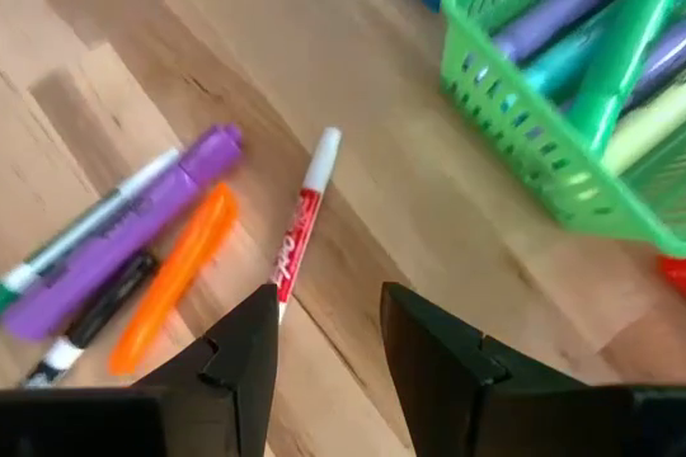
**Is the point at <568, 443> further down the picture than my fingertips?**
Yes

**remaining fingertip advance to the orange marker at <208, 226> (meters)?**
0.07 meters

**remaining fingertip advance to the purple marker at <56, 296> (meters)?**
0.05 meters

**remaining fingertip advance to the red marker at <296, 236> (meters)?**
0.07 meters

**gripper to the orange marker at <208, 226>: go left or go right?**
Left

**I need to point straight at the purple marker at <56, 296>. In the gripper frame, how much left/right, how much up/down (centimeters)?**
11 centimeters left, 3 centimeters down

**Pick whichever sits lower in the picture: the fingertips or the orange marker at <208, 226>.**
The fingertips

